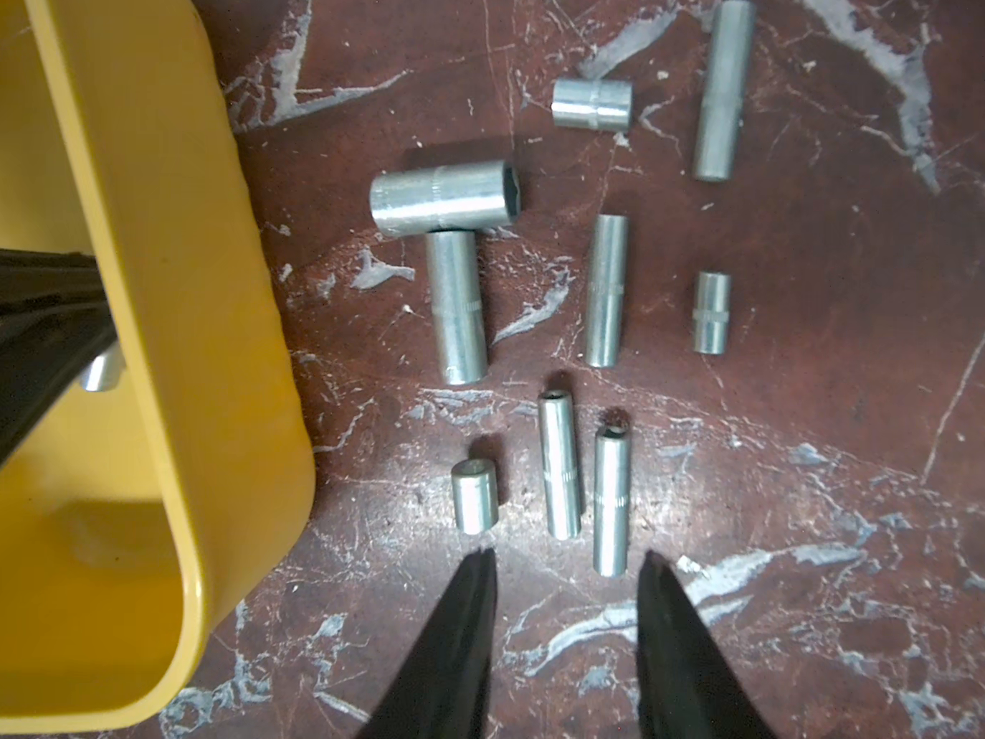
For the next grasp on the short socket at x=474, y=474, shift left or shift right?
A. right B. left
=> B
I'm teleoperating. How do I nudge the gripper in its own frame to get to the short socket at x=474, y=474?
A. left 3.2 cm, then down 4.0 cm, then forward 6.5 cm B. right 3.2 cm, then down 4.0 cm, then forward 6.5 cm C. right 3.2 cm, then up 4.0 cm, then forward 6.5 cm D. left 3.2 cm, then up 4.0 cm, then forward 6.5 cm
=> A
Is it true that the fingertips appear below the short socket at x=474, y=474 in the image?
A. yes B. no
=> A
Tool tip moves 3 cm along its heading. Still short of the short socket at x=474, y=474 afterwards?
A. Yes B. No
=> A
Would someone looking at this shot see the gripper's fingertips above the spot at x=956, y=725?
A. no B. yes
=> B
